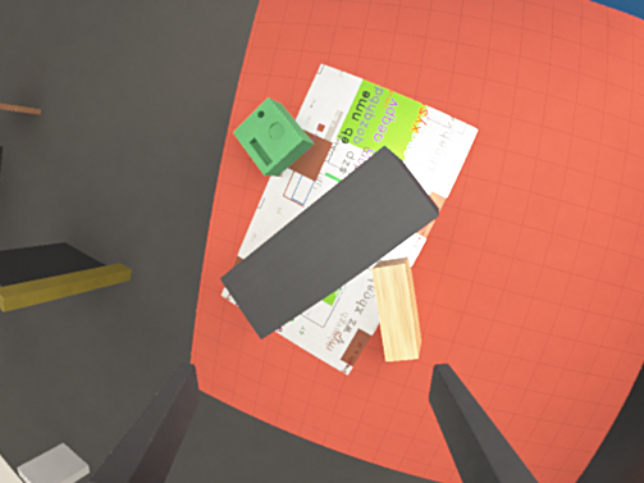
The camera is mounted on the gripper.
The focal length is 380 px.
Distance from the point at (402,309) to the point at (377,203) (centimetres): 16
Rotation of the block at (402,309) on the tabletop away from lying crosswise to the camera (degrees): 79
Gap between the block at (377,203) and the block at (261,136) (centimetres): 9
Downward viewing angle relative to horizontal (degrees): 70
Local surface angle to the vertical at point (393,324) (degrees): 90
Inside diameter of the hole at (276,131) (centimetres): 2
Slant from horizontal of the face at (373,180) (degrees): 0
